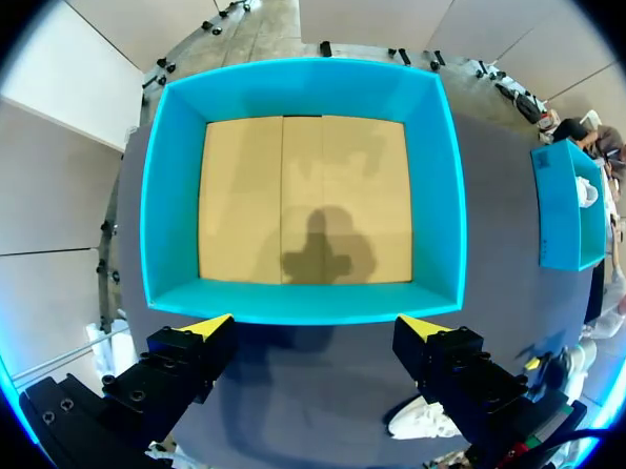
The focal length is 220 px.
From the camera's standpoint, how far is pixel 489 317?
34.1cm

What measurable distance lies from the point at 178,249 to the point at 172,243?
0.019 metres

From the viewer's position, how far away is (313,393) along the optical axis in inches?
13.58

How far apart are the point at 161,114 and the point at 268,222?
9.14 inches

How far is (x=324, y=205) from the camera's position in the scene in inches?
13.43

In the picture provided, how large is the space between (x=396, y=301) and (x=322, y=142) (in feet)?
0.860

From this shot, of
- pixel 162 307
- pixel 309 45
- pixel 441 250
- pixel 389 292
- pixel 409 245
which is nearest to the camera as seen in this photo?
pixel 162 307

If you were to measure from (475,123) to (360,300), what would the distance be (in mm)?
443

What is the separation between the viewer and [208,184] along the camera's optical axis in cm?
34.2

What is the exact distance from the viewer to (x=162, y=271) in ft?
0.789

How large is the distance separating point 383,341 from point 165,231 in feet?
1.258

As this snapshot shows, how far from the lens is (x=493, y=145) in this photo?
0.341 meters

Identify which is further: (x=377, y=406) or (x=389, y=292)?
(x=377, y=406)

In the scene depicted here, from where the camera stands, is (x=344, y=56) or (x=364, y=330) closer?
(x=364, y=330)

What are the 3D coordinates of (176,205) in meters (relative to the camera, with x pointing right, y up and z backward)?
(-0.198, 0.042, -0.277)

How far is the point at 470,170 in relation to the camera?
34.2 centimetres

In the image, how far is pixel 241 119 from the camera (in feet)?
1.115

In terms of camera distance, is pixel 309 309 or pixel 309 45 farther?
pixel 309 45

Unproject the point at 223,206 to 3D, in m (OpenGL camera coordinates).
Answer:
(-0.146, 0.045, -0.342)

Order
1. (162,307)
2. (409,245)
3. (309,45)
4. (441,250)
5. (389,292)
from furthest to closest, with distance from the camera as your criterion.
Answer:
(309,45) > (409,245) > (389,292) > (441,250) > (162,307)

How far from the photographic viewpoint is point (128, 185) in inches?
13.76

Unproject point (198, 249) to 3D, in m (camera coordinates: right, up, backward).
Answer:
(-0.195, -0.026, -0.342)

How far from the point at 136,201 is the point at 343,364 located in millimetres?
514
